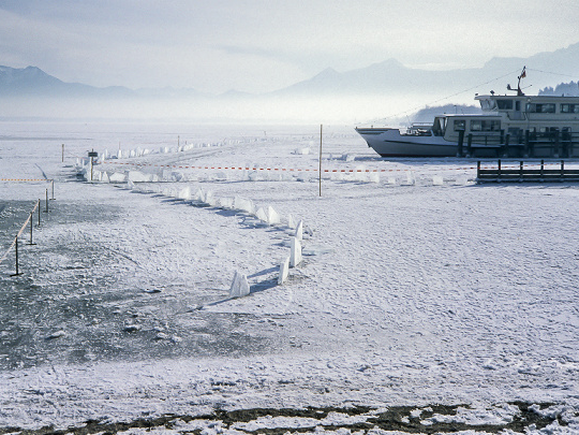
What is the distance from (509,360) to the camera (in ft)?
20.6

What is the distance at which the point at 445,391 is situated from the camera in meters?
5.56

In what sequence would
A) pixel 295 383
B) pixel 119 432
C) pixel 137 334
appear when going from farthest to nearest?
pixel 137 334
pixel 295 383
pixel 119 432

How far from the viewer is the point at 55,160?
3589 cm

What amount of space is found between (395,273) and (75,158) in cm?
3453

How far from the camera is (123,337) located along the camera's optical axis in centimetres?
673

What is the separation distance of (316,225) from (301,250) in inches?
124

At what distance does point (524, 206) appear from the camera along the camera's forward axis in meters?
17.7

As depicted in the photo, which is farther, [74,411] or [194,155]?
[194,155]

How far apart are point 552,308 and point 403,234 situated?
539 centimetres

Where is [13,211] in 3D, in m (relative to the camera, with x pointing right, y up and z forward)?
(-8.58, 0.20, 15.86)

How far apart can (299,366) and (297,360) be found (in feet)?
0.55

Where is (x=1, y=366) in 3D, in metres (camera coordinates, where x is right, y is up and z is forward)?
(-3.26, -1.69, 5.77)

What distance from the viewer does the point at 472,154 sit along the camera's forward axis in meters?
40.8

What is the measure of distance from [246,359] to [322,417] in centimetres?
146

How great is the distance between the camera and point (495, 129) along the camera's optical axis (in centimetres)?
4154

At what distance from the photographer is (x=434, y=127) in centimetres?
4408

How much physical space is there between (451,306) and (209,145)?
53.8 meters

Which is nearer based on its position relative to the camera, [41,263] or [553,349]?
[553,349]

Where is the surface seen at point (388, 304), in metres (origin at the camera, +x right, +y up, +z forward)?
(1.51, -1.33, 8.12)

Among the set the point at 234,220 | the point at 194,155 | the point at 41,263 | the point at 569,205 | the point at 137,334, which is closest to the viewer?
the point at 137,334

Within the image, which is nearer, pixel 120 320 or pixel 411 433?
pixel 411 433

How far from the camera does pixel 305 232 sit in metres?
13.2
